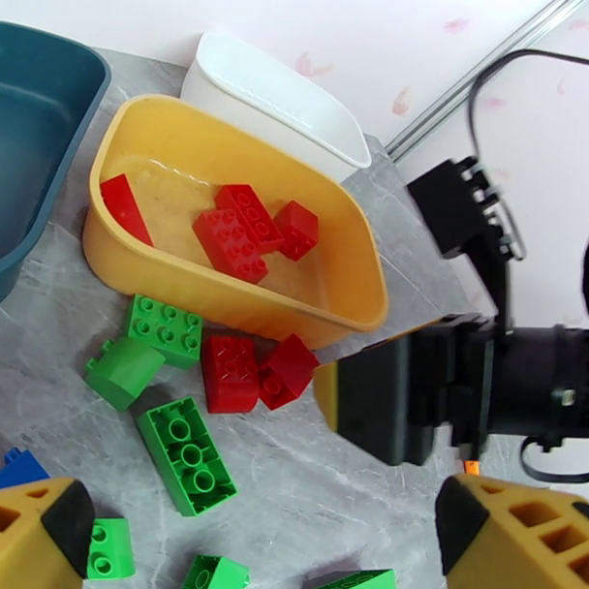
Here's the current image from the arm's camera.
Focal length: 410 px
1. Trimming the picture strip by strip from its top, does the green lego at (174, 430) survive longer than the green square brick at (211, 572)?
No
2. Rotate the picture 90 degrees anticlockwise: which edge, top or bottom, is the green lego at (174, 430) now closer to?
Bottom
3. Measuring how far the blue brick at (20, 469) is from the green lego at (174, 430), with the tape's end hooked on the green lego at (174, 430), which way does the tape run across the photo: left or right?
Left
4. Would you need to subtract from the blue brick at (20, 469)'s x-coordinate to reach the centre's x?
No
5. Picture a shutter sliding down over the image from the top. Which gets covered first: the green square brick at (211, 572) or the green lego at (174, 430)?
The green lego
